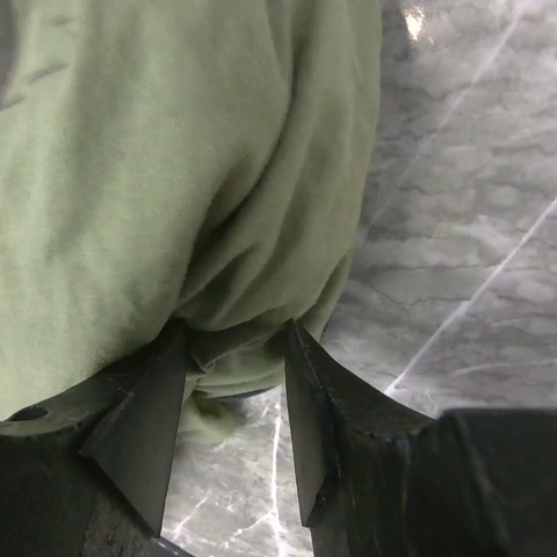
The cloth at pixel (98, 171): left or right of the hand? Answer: Pretty sure it's left.
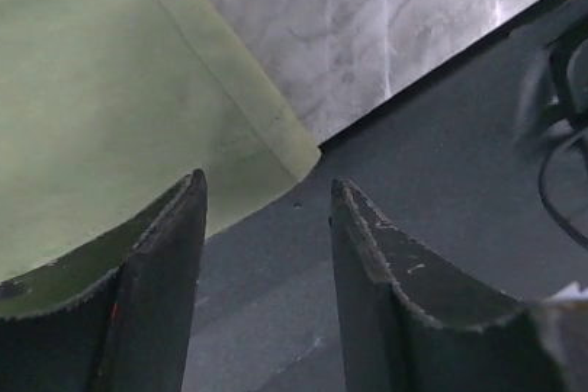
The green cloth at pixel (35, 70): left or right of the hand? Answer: Pretty sure it's left.
